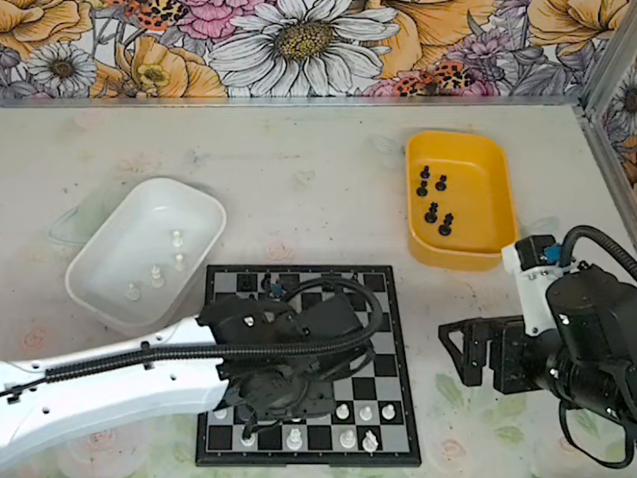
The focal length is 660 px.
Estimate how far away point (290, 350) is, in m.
0.583
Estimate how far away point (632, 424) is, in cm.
49.8
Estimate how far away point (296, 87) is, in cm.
128.0
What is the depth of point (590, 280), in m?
0.538
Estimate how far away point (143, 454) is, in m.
0.835
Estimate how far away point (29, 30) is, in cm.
117.1
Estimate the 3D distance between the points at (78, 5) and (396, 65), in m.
0.586
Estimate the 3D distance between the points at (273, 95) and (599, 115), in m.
0.643
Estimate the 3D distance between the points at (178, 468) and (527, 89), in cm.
94.3
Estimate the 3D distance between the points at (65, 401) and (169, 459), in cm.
43.3
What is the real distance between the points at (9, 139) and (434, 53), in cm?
80.2
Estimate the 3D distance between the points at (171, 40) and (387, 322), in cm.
61.6
